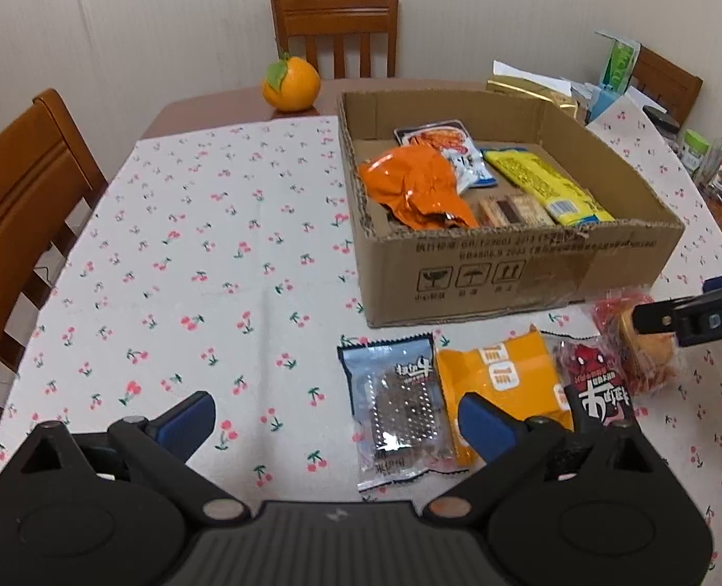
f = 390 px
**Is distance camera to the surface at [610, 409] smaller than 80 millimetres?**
No.

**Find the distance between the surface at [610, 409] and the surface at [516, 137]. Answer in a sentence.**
As the crow flies, the surface at [610, 409] to the surface at [516, 137] is 342 millimetres.

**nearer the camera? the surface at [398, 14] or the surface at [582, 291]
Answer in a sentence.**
Of the surface at [398, 14] and the surface at [582, 291], the shallower in depth is the surface at [582, 291].

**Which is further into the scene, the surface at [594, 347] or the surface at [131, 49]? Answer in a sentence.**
Between the surface at [594, 347] and the surface at [131, 49], the greater distance from the camera belongs to the surface at [131, 49].

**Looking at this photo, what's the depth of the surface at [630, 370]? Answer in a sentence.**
The range from the camera to the surface at [630, 370] is 206 millimetres.

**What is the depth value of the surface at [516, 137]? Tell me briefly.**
The depth of the surface at [516, 137] is 410 millimetres.

